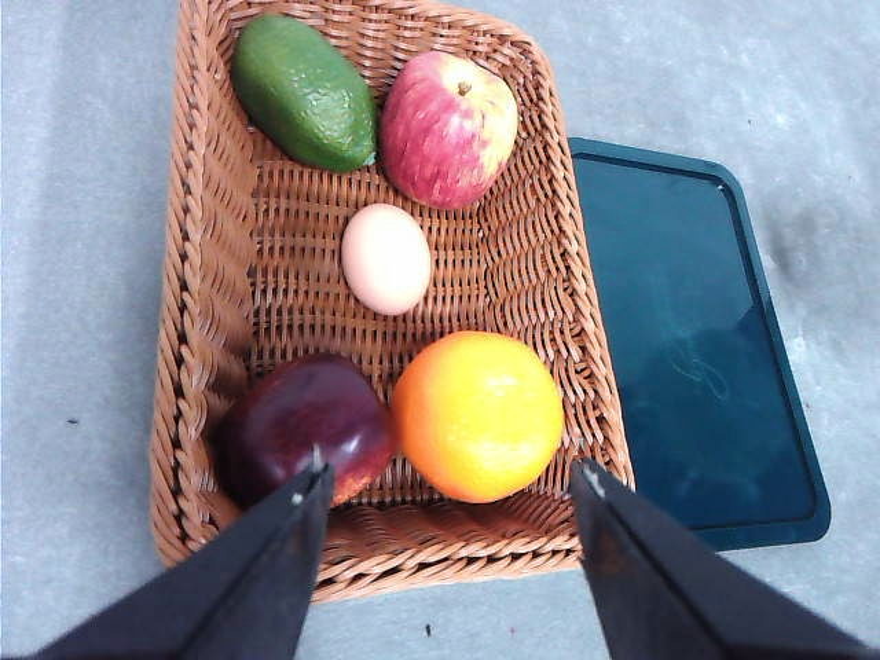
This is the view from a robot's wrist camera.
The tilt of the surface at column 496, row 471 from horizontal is 43°.
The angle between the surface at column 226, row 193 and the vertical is 25°.
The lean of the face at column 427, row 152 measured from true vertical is 18°.
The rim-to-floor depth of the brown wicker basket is 6 centimetres.
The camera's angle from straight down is 29°.
